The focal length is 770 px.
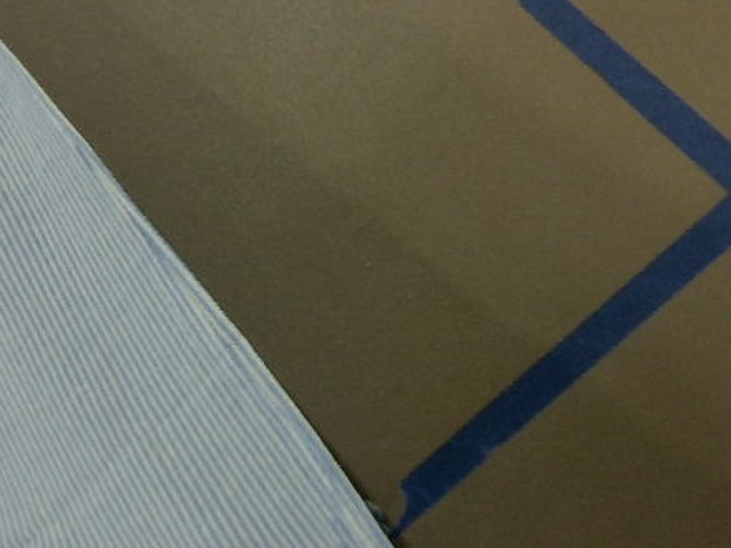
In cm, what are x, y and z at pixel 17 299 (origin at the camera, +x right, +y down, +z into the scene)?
(-10.8, 0.8, 23.7)

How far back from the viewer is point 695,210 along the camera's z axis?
0.650 ft

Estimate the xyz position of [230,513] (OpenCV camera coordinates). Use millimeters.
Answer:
(-36, 65, 206)

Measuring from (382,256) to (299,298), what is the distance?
0.088ft

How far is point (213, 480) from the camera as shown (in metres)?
0.21

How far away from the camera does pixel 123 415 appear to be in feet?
0.72

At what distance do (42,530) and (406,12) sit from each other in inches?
7.23

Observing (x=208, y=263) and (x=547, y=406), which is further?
(x=208, y=263)

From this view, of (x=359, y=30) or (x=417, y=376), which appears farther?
(x=359, y=30)

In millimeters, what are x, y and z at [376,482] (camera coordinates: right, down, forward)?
(3, 55, 205)

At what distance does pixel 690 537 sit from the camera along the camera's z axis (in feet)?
0.61

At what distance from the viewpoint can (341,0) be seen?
23.5 centimetres

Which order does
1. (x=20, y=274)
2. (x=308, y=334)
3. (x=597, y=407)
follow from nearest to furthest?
(x=597, y=407) < (x=308, y=334) < (x=20, y=274)

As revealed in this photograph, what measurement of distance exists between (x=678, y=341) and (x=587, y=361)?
0.02m

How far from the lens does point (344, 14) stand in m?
0.23

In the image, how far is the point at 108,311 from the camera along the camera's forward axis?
0.754 ft

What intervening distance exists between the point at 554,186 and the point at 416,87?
0.05 m

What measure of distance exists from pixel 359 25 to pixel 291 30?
2.2cm

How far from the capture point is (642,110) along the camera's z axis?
0.21m

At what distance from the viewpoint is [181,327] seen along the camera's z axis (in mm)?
224

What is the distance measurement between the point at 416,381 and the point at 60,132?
142 millimetres

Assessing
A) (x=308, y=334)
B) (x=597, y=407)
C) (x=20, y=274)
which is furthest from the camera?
(x=20, y=274)
